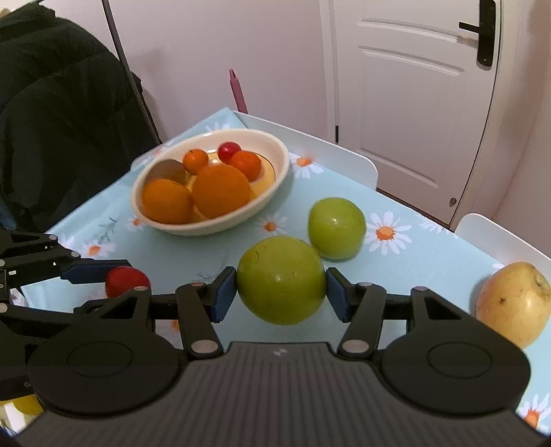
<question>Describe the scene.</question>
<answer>A black gripper is positioned around a round green fruit on a light blue surface with a daisy pattern. Another green fruit sits just behind it, with a white bowl of orange, red and brown fruit farther back and a yellowish fruit at the right. A white door and a pale wall are in the background.</answer>
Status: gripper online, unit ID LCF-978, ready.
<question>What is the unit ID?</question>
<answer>LCF-978</answer>
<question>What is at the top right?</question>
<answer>A white door with a dark handle</answer>
<question>From the camera, how far is the green apple near [281, 279]? Use cm. Digits only.</question>
<answer>11.7</answer>
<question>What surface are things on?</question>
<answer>They are on a light blue surface with a white daisy pattern.</answer>
